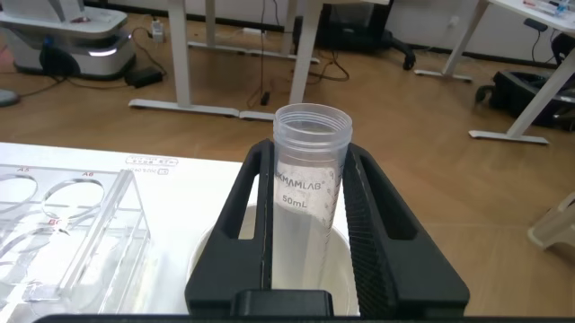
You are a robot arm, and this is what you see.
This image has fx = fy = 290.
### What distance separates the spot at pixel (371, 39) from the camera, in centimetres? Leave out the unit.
267

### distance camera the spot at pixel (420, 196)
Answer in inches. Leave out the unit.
54

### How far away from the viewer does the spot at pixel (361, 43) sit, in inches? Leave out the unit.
106

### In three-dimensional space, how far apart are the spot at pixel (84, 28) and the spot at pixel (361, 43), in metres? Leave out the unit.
2.15

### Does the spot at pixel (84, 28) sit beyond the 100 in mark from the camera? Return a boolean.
false

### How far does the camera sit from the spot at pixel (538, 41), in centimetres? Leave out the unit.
322

